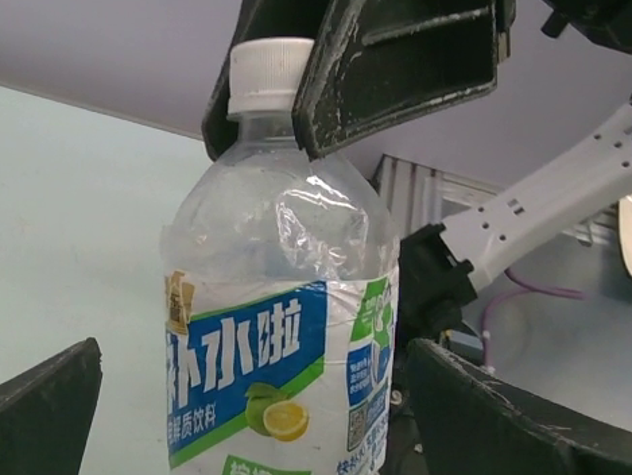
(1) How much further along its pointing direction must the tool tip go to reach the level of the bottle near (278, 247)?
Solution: ~1.5 cm.
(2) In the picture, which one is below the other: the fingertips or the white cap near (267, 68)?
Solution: The fingertips.
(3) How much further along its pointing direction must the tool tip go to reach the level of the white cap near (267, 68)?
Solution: ~6.0 cm.
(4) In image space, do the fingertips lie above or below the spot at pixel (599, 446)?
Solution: Above.
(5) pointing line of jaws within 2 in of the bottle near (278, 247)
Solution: Yes.
